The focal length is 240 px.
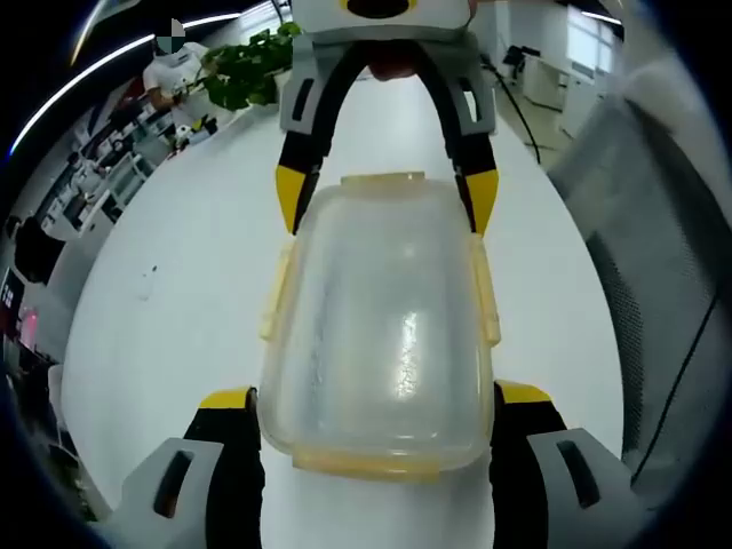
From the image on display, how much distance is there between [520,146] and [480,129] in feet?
0.949

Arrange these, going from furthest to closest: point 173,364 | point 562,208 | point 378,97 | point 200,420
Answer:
point 378,97
point 562,208
point 173,364
point 200,420

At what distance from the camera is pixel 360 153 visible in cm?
32.0

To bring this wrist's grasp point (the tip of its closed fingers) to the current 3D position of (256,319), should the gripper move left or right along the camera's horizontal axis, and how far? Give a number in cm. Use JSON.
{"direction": "left", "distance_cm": 10.3}

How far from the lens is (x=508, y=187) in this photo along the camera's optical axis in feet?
0.814

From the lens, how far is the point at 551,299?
0.170 meters

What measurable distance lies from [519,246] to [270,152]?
425mm

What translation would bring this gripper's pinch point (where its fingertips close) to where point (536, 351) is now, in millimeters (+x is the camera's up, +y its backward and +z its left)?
(-9, -27, -132)

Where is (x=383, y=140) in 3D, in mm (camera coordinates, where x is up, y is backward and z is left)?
(210, -336, -19)

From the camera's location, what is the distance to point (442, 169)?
0.907 feet

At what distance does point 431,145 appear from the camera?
0.310 meters

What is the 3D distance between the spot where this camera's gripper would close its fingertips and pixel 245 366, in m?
0.123

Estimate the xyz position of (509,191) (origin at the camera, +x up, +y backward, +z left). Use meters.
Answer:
(0.100, -0.243, -0.164)

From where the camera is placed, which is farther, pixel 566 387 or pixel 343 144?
pixel 343 144

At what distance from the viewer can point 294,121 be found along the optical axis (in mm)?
118

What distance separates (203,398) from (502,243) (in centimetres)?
32.2

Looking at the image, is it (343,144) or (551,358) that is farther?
(343,144)

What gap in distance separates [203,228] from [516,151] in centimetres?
49.1

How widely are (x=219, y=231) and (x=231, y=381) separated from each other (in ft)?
0.678

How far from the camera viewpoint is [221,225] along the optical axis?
0.287m

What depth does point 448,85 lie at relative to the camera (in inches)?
3.73

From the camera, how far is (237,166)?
38.2 cm

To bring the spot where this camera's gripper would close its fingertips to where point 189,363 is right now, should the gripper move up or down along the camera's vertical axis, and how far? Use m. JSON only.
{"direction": "down", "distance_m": 0.040}

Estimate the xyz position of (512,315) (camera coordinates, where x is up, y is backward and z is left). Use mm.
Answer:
(-32, -170, -114)

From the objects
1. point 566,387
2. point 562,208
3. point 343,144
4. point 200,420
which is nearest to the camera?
point 200,420

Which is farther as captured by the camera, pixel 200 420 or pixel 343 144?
pixel 343 144

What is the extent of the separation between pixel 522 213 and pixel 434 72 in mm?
190
